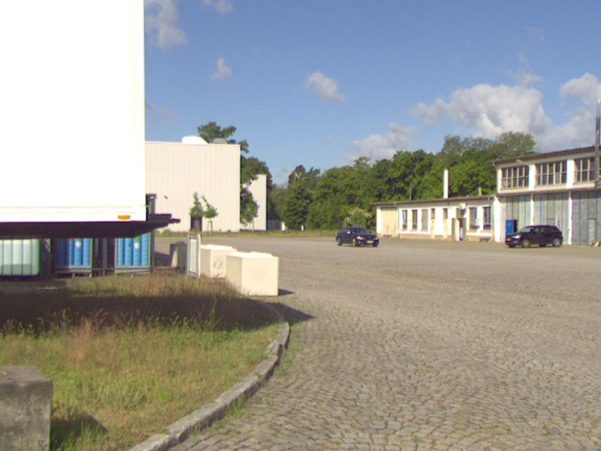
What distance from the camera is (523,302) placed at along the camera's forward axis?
16.0 m

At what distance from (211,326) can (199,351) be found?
1.23 metres

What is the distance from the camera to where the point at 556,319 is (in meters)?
12.6

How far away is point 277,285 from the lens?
18.3 metres

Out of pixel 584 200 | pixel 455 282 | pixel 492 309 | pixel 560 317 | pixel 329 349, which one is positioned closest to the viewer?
pixel 329 349

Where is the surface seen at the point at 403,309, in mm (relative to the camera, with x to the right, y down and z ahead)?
(1776, 1414, 13537)

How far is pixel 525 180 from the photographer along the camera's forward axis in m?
68.3

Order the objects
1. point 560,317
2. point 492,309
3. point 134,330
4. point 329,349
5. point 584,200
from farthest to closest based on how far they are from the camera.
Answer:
point 584,200 > point 492,309 > point 560,317 > point 329,349 > point 134,330

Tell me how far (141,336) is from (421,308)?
22.6 feet

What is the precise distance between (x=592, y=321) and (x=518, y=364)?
475 cm

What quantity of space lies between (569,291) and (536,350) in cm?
987

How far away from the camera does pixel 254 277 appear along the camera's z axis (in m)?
16.1

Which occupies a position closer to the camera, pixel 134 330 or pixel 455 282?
pixel 134 330

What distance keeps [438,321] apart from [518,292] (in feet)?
24.1

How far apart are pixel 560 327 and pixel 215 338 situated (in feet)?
18.4

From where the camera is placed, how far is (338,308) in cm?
1356

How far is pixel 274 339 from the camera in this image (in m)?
9.16

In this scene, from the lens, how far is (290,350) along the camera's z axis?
8.83 meters

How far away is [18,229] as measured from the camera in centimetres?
771

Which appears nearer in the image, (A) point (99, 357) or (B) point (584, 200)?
(A) point (99, 357)

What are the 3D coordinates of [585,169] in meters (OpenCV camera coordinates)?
(22.08, -4.23, 61.44)

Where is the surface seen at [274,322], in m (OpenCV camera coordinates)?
(-0.36, 1.28, 10.48)
